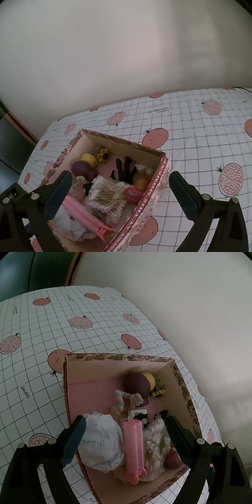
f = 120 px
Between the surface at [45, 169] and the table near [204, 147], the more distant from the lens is the surface at [45, 169].
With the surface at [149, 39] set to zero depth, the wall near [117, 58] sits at 7.8 cm.
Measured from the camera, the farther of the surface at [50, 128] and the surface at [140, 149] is the surface at [50, 128].
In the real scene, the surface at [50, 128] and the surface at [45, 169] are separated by 34.6 cm, point to point.
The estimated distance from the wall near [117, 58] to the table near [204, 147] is 41.0 cm.
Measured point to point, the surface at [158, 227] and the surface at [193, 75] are 48.0 cm apart.
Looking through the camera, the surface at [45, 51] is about 39.8 cm away.
